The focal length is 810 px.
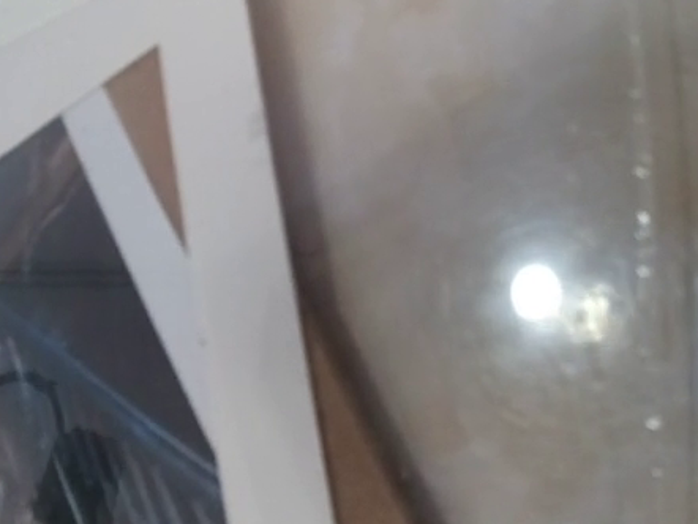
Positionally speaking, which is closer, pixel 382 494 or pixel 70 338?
pixel 382 494

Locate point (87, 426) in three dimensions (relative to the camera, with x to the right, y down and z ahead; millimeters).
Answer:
(-58, 37, 173)

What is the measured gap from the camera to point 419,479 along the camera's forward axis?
122 mm

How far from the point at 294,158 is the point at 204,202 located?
23 millimetres

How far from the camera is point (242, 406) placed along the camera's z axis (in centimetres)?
14.4

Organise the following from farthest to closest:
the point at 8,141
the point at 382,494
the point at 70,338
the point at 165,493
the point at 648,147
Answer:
the point at 8,141 > the point at 70,338 > the point at 165,493 > the point at 382,494 > the point at 648,147

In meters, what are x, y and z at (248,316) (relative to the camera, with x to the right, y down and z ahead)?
(-0.018, 0.010, 0.145)

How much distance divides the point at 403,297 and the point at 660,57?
5.2cm

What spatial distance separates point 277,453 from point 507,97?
71 millimetres

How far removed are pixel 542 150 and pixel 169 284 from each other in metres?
0.080

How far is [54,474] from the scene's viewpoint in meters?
0.181

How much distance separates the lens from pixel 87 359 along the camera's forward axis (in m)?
0.175

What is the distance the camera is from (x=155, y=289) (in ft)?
0.528

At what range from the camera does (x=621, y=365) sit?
105 millimetres

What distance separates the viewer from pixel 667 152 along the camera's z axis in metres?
0.103

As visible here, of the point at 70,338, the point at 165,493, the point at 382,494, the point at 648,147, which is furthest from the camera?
the point at 70,338

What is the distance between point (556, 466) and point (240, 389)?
0.060 metres

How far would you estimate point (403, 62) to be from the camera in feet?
0.424

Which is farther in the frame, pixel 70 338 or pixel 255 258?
pixel 70 338

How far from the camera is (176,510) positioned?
154mm

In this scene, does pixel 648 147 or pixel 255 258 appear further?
pixel 255 258

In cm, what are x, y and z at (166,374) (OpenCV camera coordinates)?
(-3.6, 2.3, 15.7)
